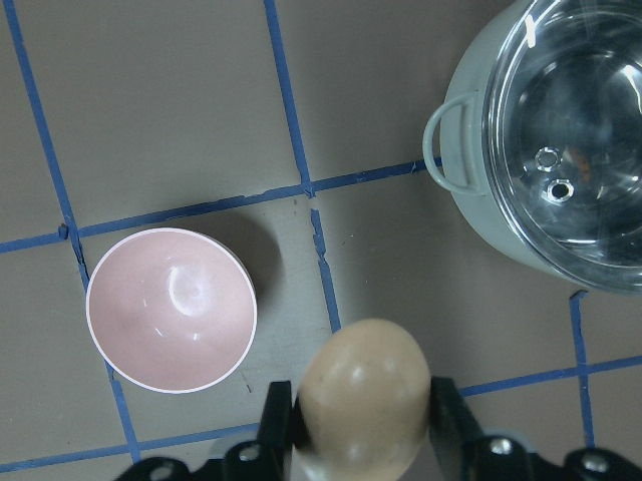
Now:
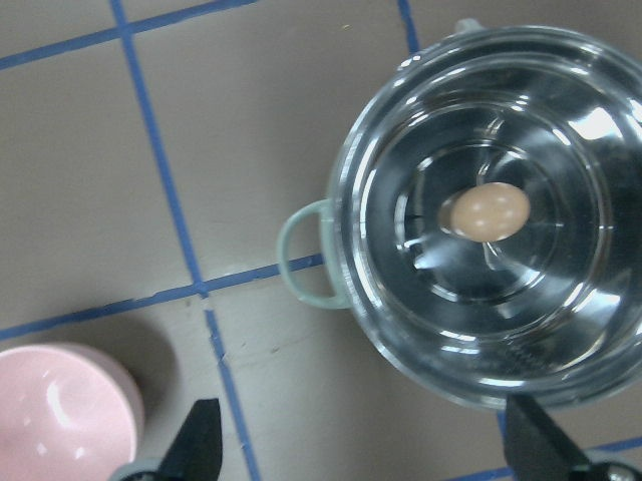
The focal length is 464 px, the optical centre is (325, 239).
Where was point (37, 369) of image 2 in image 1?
[156, 255]
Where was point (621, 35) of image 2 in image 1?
out of view
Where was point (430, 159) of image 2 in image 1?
[555, 64]
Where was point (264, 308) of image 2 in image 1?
[366, 210]
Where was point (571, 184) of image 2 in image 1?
out of view
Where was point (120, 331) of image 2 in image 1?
[229, 226]
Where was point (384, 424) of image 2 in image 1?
[470, 324]
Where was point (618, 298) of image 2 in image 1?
out of view
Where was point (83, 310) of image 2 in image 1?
[195, 204]
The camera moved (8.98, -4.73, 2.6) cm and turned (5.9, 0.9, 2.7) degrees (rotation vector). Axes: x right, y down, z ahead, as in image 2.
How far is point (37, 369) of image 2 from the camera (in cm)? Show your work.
In image 1: (156, 255)
Lens distortion: small
Corrected for the turn = (156, 255) rotated by (-5.9, -0.9, -2.7) degrees = (148, 312)
Parallax in x = 148 - 37 = 111 px
Pixels from centre = 148 - 325 = -177 px
Depth = (focal length * move right - pixels from centre * move ahead) / parallax = (464 * 8.98 - (-177) * 2.6) / 111 = (4166.72 - (-460.2)) / 111 = 4626.92 / 111 = 41.7 cm
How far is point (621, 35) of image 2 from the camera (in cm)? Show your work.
In image 1: out of view, so can't triangulate
Estimated depth: about 41.1 cm
